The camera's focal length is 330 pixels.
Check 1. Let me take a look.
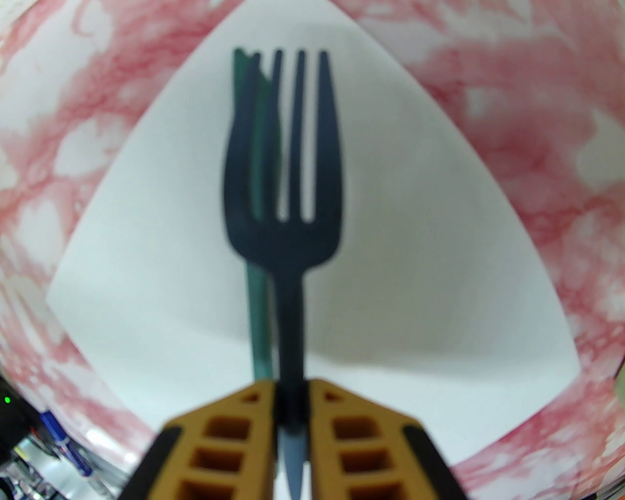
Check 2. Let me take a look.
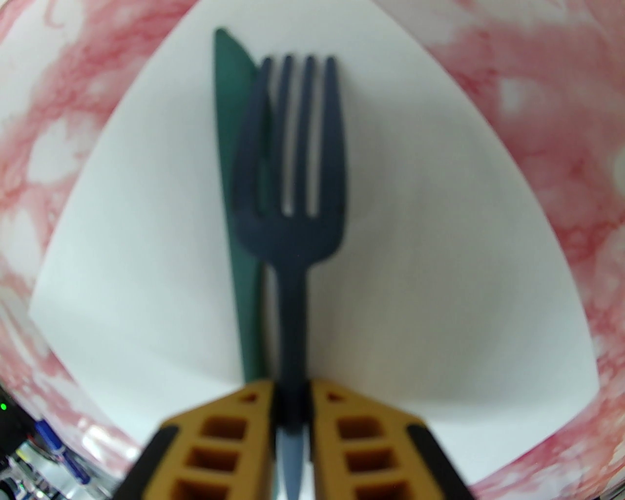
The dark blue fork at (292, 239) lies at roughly 6.6cm from the camera.
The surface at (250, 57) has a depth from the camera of 7.0cm.
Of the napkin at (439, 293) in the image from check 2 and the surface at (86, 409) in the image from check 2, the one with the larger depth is the surface at (86, 409) in the image from check 2.
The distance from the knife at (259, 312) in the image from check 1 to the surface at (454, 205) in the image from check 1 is 7.2cm.
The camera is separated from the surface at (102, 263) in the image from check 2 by 10.0cm.
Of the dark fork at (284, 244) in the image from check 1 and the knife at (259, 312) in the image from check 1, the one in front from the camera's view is the dark fork.
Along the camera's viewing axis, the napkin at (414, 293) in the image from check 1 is 9.7cm out.
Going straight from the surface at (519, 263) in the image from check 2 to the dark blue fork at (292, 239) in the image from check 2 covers 6.0cm.
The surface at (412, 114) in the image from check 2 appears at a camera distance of 6.7cm.
